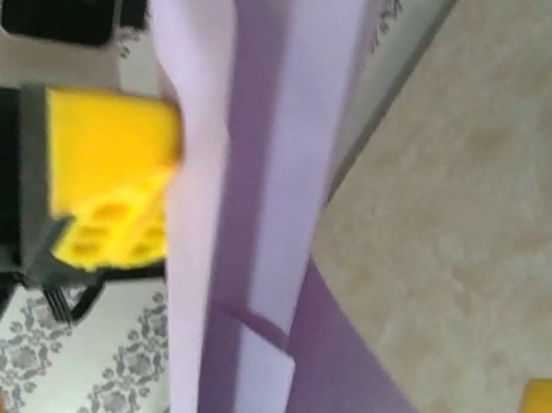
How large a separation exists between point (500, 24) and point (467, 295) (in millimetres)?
340

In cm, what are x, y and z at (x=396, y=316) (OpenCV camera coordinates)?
(10.5, 9.6, 52.7)

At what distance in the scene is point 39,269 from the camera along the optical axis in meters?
0.163

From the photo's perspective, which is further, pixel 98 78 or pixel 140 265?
pixel 98 78

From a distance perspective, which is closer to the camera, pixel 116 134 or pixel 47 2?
pixel 116 134

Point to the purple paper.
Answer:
(274, 45)

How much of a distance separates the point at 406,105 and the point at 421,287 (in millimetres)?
285

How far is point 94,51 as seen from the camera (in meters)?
0.212

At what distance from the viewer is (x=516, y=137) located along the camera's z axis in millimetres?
527

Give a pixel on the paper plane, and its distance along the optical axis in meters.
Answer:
[244,195], 0.118 meters

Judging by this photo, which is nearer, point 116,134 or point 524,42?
point 116,134

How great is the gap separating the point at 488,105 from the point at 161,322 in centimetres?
48.2

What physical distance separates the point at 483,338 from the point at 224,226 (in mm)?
367

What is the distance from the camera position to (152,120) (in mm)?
134

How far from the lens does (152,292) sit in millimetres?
772

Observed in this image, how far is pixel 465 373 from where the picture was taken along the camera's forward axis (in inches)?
16.93

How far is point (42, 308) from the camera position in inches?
28.75

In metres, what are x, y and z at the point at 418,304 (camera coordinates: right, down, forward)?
(0.122, 0.083, 0.512)

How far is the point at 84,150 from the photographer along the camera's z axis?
0.437ft
